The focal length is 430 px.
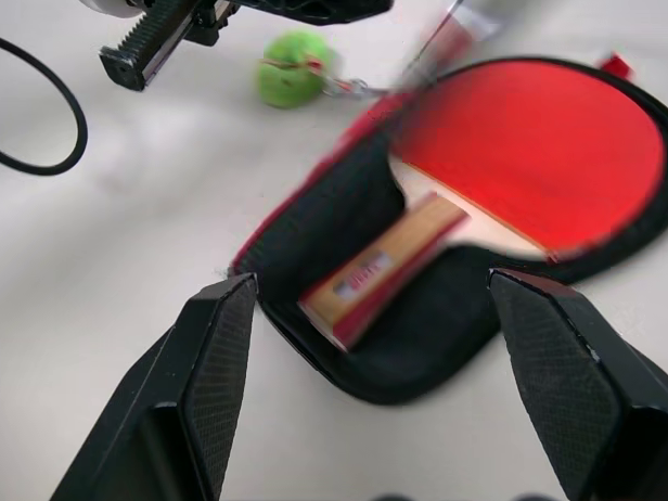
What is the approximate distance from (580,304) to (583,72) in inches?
11.11

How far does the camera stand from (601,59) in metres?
0.31

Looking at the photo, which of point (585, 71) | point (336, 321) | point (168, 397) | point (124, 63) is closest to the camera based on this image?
point (168, 397)

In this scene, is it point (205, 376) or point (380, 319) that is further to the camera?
point (380, 319)

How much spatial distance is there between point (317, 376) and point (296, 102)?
20.0cm

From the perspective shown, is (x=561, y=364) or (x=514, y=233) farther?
(x=514, y=233)

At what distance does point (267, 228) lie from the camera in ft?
0.74

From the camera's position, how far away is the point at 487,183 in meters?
0.25

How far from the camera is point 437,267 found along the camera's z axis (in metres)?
0.23

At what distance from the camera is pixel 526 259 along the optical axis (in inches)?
8.82

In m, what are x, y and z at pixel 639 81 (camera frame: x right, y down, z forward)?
(0.212, -0.117, 0.296)

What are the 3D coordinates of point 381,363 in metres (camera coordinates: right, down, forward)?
(0.022, 0.053, 0.200)

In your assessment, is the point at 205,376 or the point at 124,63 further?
the point at 124,63

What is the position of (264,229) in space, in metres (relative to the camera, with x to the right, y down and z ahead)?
(-0.037, -0.011, 0.224)

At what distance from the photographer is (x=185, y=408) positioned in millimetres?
60

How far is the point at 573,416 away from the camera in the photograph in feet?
0.23

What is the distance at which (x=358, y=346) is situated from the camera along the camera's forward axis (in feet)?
0.68

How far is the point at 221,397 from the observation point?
7.4cm

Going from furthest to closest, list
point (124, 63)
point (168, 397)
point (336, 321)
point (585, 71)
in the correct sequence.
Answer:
1. point (585, 71)
2. point (336, 321)
3. point (124, 63)
4. point (168, 397)

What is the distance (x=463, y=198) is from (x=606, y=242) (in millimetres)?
77

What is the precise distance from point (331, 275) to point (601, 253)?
14.0cm

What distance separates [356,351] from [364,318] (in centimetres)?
1.8

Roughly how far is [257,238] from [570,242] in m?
0.17
